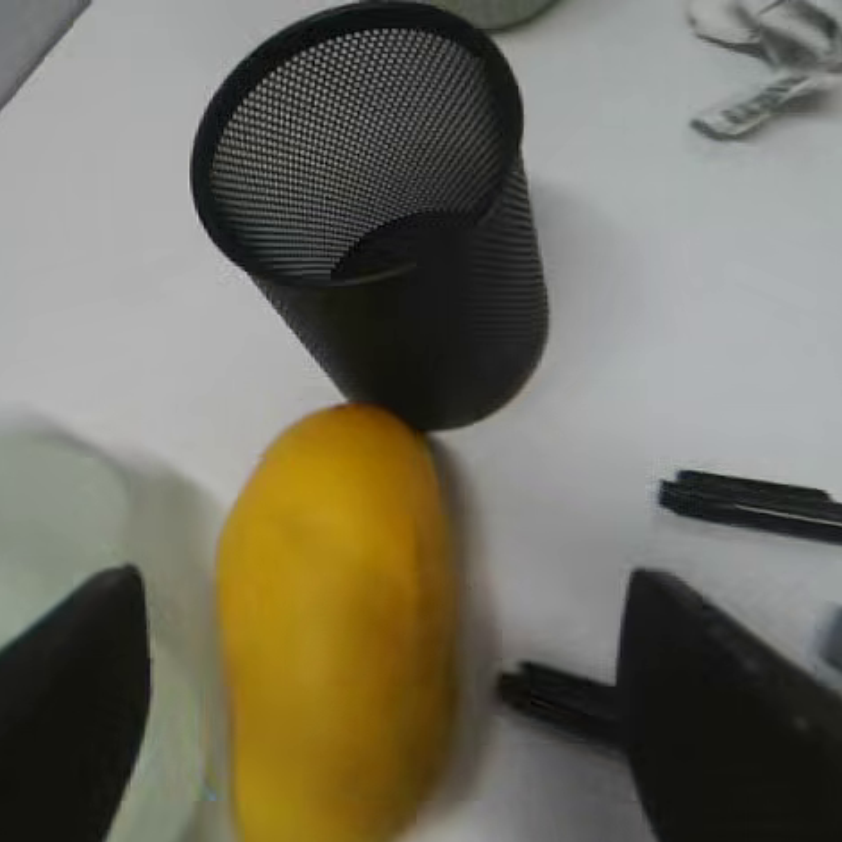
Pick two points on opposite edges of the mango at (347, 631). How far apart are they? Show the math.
Actual size ≈ 6.2 cm
Opposite edges: (220, 631), (458, 631)
Apparent size = 458 - 220 = 238 px
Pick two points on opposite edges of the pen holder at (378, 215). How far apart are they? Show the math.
Actual size ≈ 7.8 cm
Opposite edges: (212, 239), (529, 199)
Apparent size = √((529 - 212)² + (239 - 199)²) = 320 px
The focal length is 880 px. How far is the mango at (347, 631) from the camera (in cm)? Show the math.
Distance from the camera = focal length · actual size / apparent size = 880 · 6.2 / 238 = 22.9 cm
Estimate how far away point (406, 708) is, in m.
0.207
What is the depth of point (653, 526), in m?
0.250
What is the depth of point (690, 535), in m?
0.246
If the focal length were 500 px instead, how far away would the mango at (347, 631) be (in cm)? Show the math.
Distance from the camera = focal length · actual size / apparent size = 500 · 6.2 / 238 = 13.0 cm
